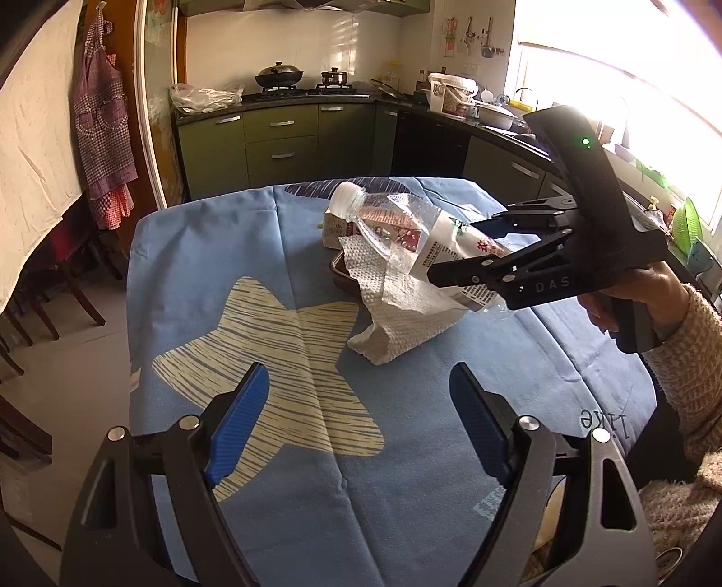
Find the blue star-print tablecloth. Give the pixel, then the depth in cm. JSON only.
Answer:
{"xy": [280, 519], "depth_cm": 13.6}

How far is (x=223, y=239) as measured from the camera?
0.347m

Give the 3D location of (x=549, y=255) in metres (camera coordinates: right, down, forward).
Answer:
(0.112, -0.024, 0.134)

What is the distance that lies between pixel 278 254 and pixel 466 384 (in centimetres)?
28.5

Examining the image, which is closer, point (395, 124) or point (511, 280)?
point (511, 280)

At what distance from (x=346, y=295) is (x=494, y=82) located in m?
1.814

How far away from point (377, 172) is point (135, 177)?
151.4cm

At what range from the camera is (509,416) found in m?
0.076

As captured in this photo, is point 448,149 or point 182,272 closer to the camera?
point 182,272

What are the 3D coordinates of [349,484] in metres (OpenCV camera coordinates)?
(-0.006, 0.131, 0.161)

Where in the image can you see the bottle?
[406, 235]

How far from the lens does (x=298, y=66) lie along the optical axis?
60.96 inches

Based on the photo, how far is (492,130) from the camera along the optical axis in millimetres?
938

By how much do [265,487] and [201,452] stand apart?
0.127 m

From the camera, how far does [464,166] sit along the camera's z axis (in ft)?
3.572

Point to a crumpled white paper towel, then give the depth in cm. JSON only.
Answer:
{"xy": [397, 312], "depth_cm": 23.7}

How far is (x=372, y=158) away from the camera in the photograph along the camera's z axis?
1.813 meters

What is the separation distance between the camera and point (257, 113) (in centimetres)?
129.9

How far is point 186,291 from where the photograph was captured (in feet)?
0.910

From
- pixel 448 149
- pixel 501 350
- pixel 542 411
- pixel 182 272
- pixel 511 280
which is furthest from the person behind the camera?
pixel 448 149
